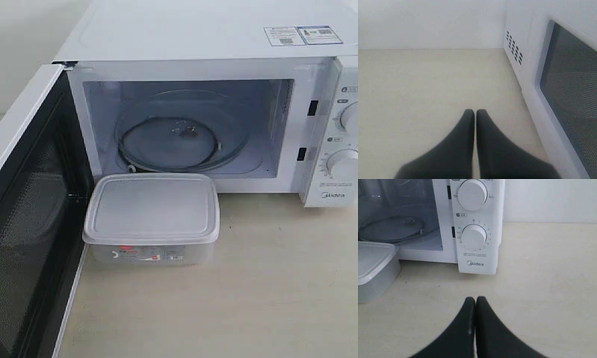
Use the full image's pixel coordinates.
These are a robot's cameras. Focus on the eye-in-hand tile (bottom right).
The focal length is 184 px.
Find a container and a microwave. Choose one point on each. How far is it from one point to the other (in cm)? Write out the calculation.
Container: pixel (374, 265), depth ≈ 35.2 cm
Microwave: pixel (477, 216), depth ≈ 31.2 cm
Gap in the image plane ≈ 21.1 cm
Depth gap = 35.2 − 31.2 = 4.0 cm
Straight-line distance = √(gap in the image plane² + depth gap²) = √(21.1² + 4.0²) = 21.5 cm
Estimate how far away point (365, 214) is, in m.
0.535
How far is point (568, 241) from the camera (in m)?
0.512
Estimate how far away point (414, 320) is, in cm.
32.2
